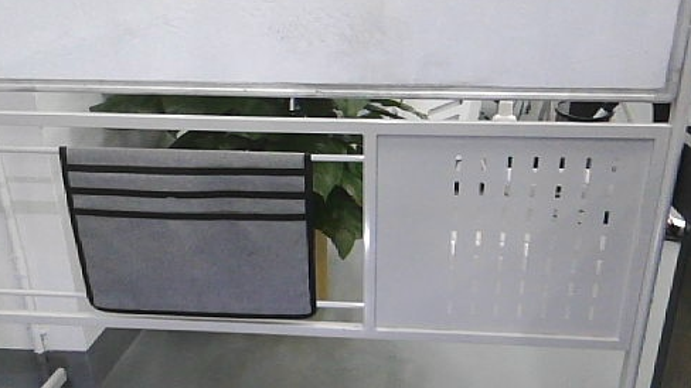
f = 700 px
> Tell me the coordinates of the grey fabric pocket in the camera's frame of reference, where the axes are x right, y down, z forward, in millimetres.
(-290, -71, 1149)
